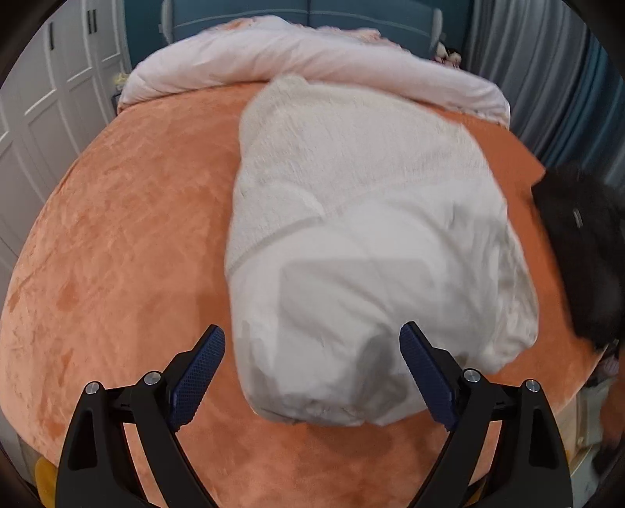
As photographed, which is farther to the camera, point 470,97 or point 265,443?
point 470,97

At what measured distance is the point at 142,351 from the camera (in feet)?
0.635

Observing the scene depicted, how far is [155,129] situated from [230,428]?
2.222 ft

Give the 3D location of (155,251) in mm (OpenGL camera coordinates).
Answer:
(-208, 14, -265)

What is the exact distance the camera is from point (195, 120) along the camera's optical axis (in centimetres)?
48.5

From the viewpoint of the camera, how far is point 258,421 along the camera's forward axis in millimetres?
175

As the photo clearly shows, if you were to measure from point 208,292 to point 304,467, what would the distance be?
203 millimetres

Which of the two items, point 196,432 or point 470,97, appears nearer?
point 196,432

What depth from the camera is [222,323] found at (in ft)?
0.736

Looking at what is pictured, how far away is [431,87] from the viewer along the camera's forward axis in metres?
0.634

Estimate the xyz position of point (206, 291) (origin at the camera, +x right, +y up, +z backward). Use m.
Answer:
(-0.118, -0.032, -0.242)

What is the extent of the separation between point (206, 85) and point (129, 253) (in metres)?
0.748

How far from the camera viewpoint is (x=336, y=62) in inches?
23.24

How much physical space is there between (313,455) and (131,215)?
1.321 feet

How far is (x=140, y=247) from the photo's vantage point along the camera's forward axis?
0.266 metres

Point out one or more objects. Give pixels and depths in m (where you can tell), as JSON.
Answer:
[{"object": "dark garment", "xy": [582, 254]}, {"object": "orange bedspread", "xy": [117, 254], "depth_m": 0.255}, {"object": "pink duvet", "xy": [313, 59], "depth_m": 0.585}, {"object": "large white garment", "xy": [352, 235]}]

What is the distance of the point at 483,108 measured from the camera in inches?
28.04

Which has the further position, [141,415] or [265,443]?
[265,443]
